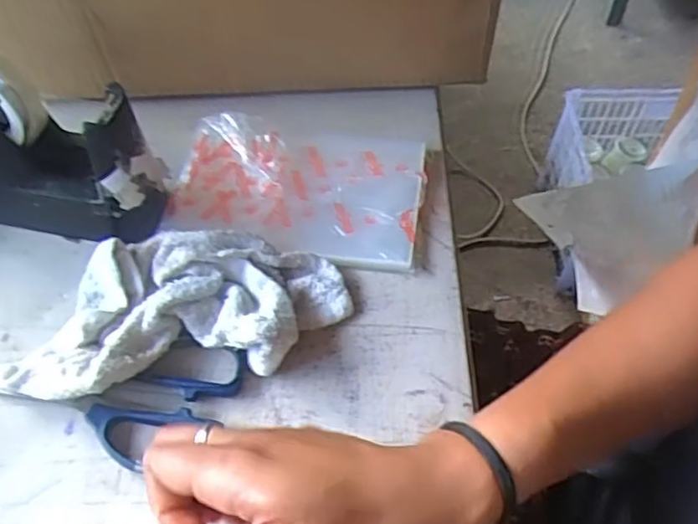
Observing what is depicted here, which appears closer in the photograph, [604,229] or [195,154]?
[195,154]

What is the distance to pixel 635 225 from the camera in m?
0.759

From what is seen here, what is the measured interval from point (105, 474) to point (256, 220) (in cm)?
19.0

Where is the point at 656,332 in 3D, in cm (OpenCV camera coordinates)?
(14.5, 3.3, 31.0)

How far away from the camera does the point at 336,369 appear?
1.330 ft

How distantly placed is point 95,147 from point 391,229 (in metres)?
0.197

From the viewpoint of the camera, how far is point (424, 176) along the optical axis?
1.571 ft

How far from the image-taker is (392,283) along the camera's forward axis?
0.439 m

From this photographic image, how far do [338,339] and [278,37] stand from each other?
0.239 m

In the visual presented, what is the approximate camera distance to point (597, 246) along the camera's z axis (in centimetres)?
83.7

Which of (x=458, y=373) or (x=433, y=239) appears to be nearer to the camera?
(x=458, y=373)

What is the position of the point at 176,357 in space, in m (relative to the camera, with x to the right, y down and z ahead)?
(-0.108, 0.060, 0.412)

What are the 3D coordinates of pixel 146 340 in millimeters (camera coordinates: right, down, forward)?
(-123, 47, 400)

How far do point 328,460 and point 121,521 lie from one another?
15.8cm

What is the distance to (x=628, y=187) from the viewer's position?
0.714m

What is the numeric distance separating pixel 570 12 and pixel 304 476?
2.059 m

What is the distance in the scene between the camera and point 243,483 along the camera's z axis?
256mm

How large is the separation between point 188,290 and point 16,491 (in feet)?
0.484

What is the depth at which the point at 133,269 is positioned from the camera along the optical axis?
0.433 metres

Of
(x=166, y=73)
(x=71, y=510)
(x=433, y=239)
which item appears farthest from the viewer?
(x=166, y=73)

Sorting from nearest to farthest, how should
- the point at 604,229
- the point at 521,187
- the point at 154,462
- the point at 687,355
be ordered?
the point at 154,462 → the point at 687,355 → the point at 604,229 → the point at 521,187

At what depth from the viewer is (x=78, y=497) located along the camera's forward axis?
1.206 ft
